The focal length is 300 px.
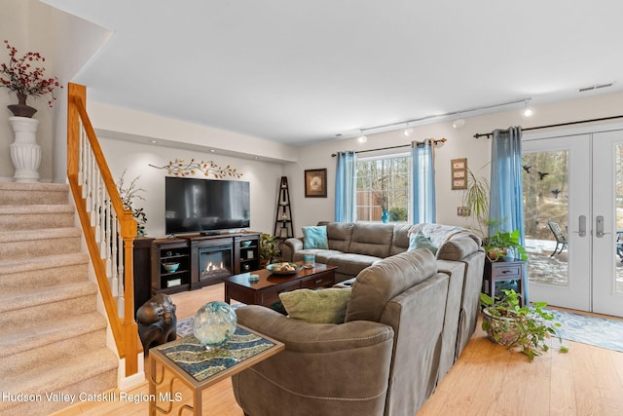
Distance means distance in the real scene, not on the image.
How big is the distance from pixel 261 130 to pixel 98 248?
307cm

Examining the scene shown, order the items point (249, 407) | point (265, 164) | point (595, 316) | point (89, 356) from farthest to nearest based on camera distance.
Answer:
1. point (265, 164)
2. point (595, 316)
3. point (89, 356)
4. point (249, 407)

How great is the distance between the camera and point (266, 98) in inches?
134

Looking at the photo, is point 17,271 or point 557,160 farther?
point 557,160

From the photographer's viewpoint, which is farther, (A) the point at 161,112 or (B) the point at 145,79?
(A) the point at 161,112

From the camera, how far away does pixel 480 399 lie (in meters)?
1.88

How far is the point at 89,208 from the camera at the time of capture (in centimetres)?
248

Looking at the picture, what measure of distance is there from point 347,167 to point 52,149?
4068mm

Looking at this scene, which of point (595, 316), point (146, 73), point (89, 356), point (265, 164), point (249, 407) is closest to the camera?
point (249, 407)

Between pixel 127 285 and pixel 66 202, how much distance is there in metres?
1.46

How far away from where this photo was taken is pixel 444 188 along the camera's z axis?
14.3 feet

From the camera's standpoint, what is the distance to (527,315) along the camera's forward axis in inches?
106

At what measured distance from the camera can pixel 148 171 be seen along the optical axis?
440 centimetres

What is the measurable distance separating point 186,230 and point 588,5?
4.76 m

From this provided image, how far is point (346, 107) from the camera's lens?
373 cm

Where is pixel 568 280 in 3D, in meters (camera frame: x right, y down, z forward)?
(3.06, 0.86, 3.52)

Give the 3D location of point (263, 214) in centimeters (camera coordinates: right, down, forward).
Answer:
(-98, 14, 605)

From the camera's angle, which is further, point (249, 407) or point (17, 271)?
point (17, 271)

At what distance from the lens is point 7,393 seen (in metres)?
1.62

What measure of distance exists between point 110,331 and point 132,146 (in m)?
3.00

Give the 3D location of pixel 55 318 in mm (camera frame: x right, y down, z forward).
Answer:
(-1805, 777, 2092)

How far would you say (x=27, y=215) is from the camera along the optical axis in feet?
8.13

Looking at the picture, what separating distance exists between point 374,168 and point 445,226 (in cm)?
172
